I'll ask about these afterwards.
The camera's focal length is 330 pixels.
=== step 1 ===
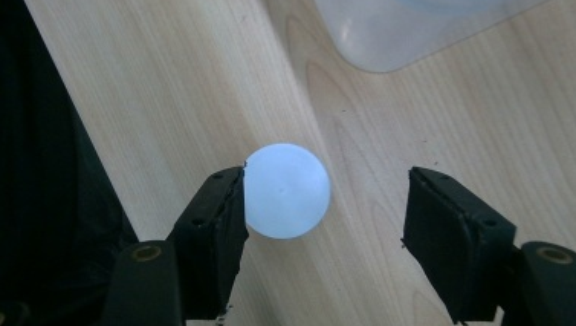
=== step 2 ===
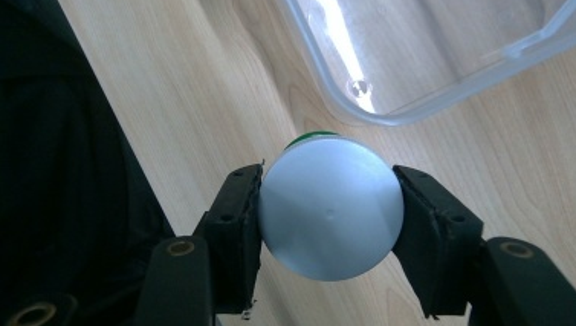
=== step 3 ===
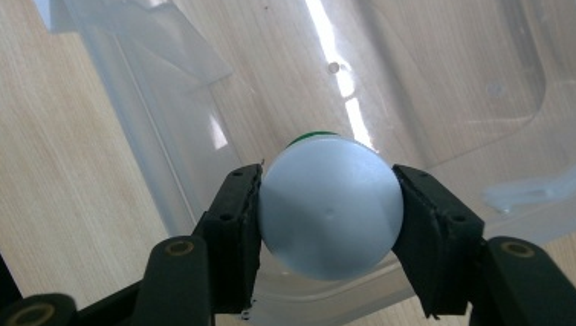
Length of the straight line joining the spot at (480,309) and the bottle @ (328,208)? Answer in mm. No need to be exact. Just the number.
40
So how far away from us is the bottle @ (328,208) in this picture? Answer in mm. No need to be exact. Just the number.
86
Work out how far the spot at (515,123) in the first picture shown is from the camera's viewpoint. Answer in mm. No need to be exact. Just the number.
188
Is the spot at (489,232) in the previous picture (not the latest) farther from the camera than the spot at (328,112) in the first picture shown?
Yes
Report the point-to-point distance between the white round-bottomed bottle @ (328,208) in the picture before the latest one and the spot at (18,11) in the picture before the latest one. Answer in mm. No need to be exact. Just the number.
411
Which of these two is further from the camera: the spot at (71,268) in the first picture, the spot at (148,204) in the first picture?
spot at (71,268) in the first picture
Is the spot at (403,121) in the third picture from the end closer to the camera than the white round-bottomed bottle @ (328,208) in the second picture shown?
No
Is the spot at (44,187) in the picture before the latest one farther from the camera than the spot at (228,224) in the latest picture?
Yes
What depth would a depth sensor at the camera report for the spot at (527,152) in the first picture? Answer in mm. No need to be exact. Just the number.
188
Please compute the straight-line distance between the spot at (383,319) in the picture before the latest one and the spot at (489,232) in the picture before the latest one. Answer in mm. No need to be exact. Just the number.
106
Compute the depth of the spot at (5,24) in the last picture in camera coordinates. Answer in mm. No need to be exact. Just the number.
189
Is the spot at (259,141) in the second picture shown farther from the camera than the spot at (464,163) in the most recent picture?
Yes
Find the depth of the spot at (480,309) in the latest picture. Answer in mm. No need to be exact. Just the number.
67
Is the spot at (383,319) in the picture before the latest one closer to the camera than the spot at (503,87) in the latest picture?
No
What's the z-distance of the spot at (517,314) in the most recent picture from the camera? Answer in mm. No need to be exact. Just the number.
51
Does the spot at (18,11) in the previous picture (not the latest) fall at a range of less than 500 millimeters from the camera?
Yes
